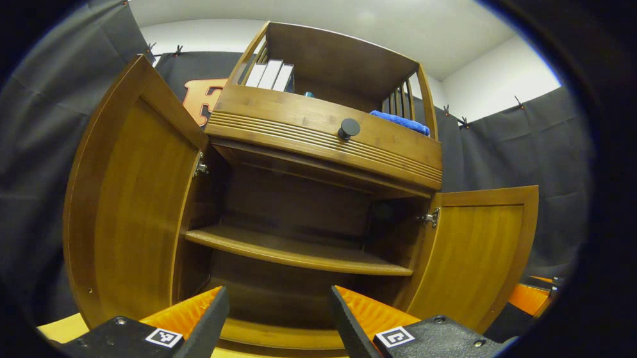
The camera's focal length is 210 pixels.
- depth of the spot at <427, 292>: 331 mm
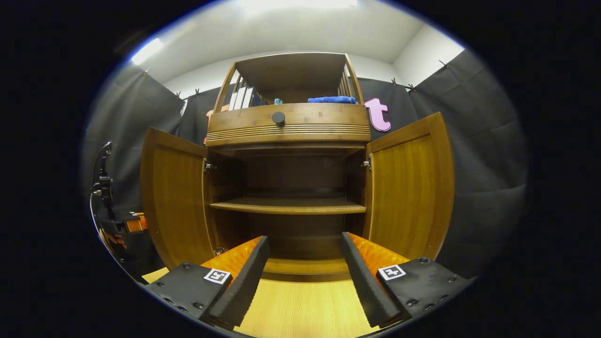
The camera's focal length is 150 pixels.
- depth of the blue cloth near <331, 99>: 469 mm
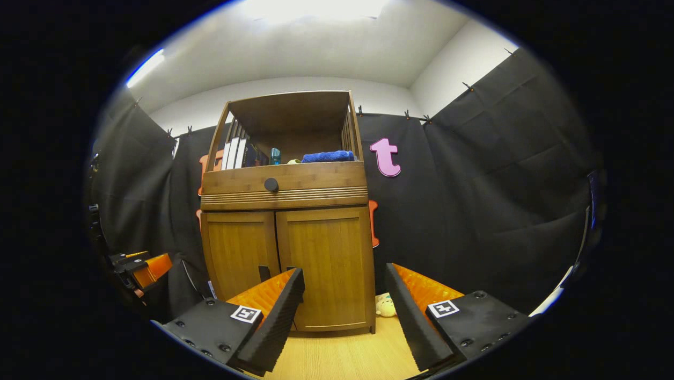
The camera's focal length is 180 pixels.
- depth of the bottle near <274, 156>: 799 mm
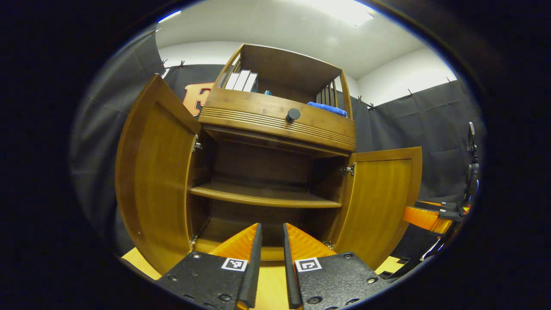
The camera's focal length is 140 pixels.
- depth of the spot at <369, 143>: 969 mm
